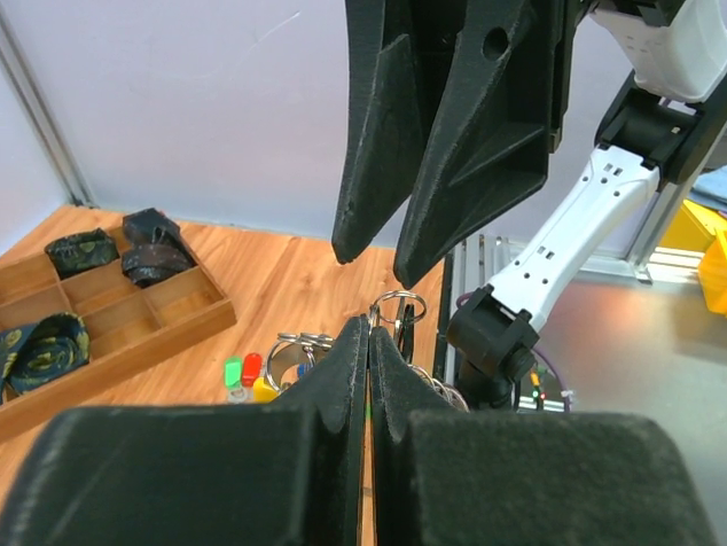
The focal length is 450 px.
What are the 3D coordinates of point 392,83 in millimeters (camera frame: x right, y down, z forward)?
(11, -70, 165)

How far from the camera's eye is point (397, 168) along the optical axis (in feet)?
0.592

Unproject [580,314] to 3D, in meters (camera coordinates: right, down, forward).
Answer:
(0.318, 0.061, 0.647)

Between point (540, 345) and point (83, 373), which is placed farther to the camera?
point (540, 345)

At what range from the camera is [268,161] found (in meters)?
0.757

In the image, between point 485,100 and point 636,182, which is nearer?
point 485,100

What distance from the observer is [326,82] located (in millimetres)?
651

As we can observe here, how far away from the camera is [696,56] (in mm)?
345

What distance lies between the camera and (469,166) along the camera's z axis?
0.156m

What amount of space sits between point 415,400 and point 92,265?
67.7 cm

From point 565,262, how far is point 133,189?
0.774 meters

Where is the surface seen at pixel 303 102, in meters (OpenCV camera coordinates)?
(-0.091, -0.257, 0.678)

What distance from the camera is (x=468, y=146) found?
150 mm

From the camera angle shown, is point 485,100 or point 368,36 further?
point 368,36

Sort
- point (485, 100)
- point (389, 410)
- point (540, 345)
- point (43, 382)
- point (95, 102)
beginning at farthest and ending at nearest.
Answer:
point (95, 102) > point (540, 345) > point (43, 382) > point (485, 100) > point (389, 410)

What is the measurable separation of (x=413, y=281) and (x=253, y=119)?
2.097ft

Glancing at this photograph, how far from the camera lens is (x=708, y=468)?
0.479m

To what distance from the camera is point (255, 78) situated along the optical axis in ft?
2.190

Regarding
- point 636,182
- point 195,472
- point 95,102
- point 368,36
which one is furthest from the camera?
point 95,102

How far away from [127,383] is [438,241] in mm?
529

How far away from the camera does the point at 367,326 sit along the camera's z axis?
13.7 cm
